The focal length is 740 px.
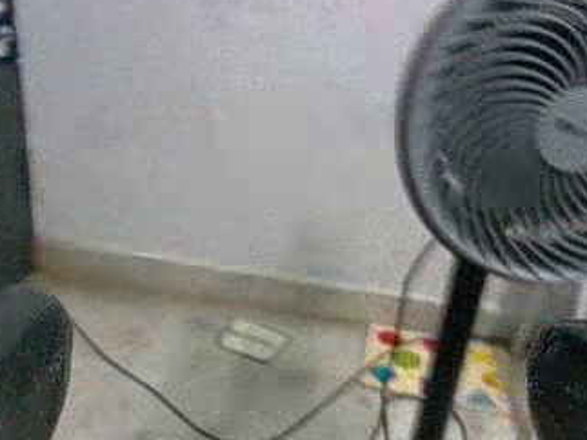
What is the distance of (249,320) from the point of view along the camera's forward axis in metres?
1.409

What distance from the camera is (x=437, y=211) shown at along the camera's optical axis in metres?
0.593

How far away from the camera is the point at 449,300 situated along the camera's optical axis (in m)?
0.758

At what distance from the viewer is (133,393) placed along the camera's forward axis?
3.921 ft

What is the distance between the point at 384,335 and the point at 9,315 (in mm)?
1367

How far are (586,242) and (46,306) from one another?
0.577m

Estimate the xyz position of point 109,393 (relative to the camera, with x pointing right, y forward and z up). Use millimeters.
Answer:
(-305, 1187, -288)

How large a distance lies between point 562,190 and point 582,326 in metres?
0.524

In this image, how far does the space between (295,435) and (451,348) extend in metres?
0.472

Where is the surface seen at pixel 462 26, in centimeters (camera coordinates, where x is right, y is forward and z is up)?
(12.0, 55.1, 13.7)

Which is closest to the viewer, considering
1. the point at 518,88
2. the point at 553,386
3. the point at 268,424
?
the point at 553,386

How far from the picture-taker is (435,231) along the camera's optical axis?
1.970 feet

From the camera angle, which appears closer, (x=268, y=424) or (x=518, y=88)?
(x=518, y=88)

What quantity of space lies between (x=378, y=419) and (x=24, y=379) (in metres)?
1.190

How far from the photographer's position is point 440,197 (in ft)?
1.947

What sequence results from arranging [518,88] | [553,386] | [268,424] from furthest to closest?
[268,424]
[518,88]
[553,386]

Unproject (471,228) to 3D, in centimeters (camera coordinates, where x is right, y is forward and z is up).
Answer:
(14.2, 60.2, -0.8)

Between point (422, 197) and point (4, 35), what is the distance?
2.412 feet

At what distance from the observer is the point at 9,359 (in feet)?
0.248

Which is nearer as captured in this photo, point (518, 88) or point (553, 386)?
point (553, 386)

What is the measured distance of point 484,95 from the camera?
0.571 metres

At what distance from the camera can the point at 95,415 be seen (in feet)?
3.731
